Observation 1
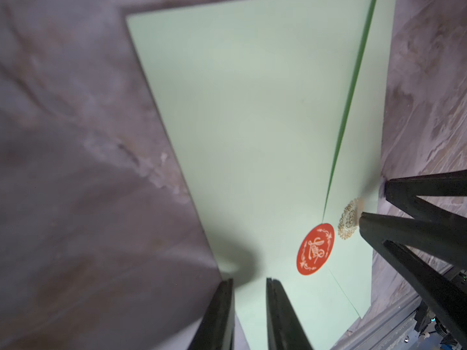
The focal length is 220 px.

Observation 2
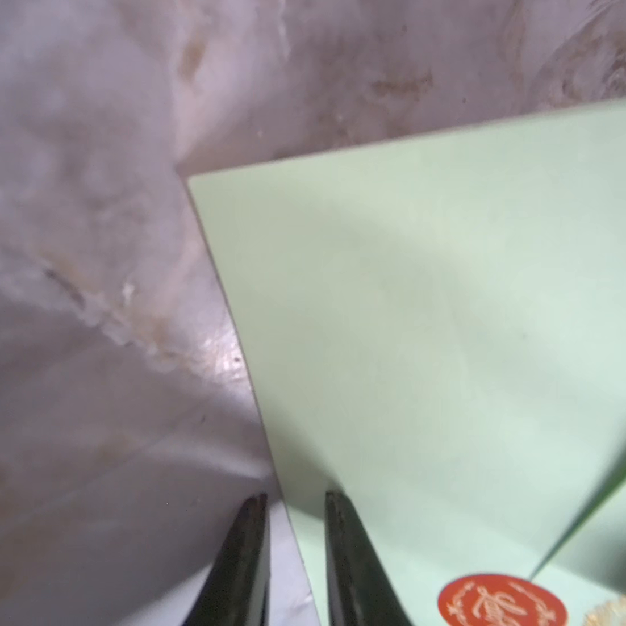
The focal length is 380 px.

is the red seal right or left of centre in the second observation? right
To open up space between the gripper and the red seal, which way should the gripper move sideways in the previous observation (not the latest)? left
